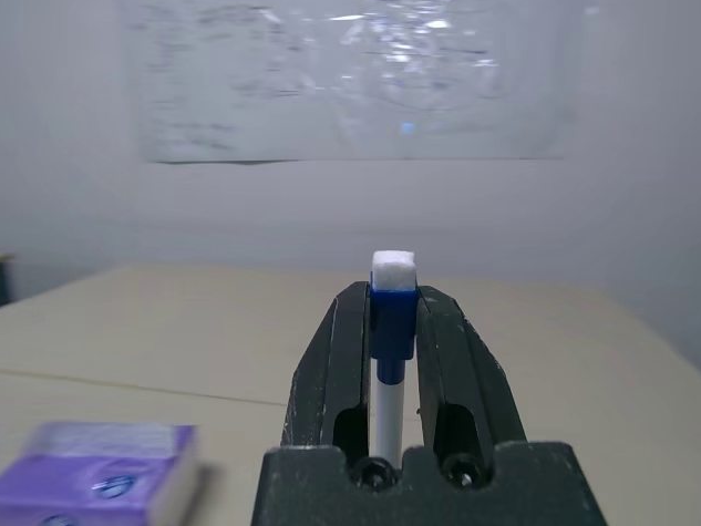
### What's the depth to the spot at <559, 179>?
Approximately 1.20 meters

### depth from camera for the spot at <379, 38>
Approximately 1.20 meters

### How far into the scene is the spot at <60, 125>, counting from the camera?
Approximately 1.47 meters

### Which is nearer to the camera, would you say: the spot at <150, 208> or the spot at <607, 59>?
The spot at <607, 59>

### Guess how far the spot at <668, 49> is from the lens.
Approximately 1.09 meters

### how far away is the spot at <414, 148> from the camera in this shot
Approximately 1.25 meters

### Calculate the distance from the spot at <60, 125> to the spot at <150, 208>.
Approximately 0.42 meters

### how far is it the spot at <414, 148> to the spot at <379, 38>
Approximately 0.32 meters

